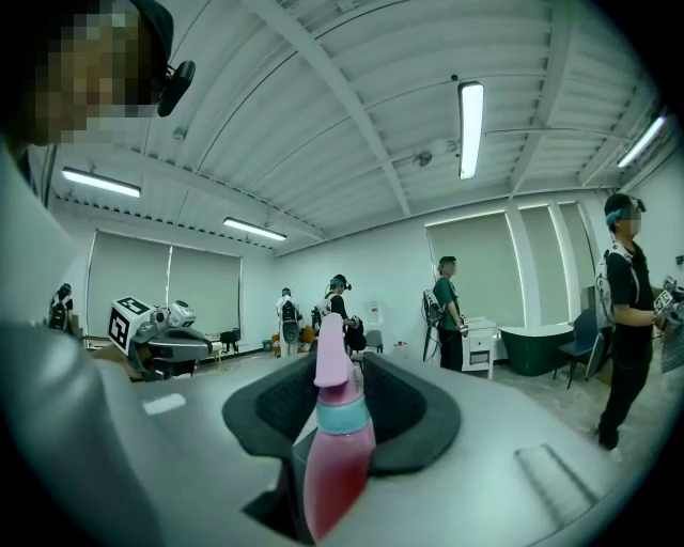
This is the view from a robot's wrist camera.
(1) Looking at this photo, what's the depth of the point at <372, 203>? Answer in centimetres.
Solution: 270.9 cm
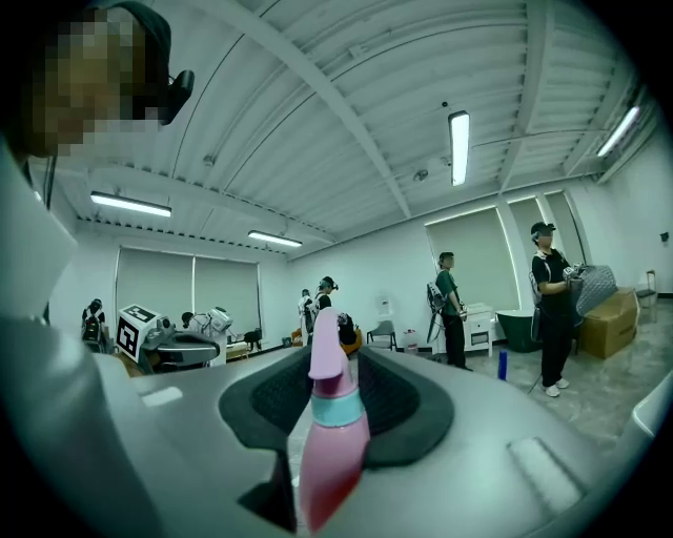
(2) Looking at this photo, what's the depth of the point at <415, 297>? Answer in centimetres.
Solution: 305.4 cm
